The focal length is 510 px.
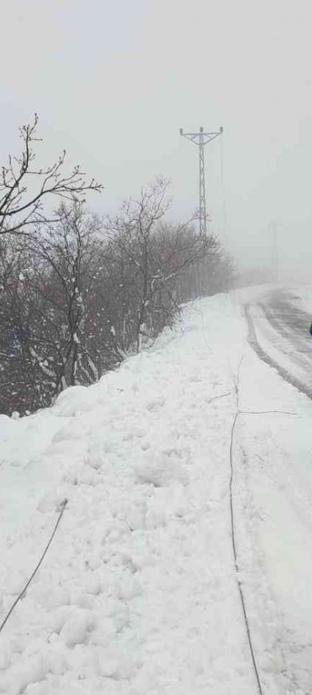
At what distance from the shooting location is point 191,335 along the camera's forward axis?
16345mm

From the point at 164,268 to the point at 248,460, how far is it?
56.9 ft

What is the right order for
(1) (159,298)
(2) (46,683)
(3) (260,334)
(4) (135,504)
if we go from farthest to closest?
(1) (159,298) → (3) (260,334) → (4) (135,504) → (2) (46,683)

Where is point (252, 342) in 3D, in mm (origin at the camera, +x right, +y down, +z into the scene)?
(2619, -152, 13758)

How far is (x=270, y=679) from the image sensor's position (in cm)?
278

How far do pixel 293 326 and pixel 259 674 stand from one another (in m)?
14.9

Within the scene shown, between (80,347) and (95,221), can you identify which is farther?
(95,221)

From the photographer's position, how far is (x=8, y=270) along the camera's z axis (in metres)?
17.7

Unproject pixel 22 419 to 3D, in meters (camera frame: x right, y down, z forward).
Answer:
(-1.97, 1.04, 7.58)

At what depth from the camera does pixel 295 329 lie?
634 inches

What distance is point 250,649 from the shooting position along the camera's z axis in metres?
2.94

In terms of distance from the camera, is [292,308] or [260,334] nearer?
[260,334]

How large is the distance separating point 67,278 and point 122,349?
5.49 metres

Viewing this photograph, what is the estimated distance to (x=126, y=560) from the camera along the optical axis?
12.8 feet

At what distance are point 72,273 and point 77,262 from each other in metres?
1.33

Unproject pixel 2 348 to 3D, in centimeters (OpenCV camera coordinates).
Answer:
(-583, -1, 1938)

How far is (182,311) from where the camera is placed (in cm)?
2540

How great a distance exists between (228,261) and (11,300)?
37.3m

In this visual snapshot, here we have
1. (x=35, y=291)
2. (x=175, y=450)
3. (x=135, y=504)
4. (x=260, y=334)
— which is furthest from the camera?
(x=35, y=291)

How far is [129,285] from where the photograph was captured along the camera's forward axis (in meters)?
22.5

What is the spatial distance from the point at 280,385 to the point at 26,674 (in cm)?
675

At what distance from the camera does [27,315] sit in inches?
761

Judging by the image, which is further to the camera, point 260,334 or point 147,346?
point 147,346
